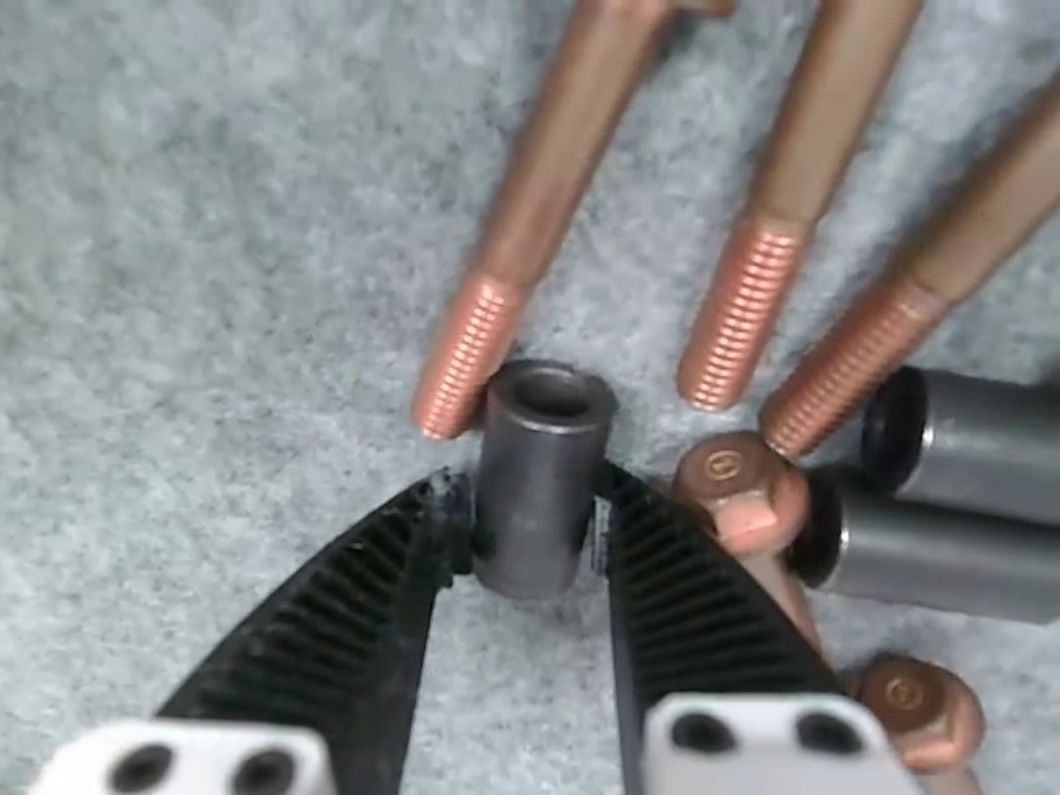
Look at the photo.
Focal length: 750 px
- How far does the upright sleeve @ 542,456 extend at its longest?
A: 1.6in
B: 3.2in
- A: 1.6in
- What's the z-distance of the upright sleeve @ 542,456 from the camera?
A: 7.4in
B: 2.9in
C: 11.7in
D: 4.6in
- D: 4.6in
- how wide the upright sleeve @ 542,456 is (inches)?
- 0.8in
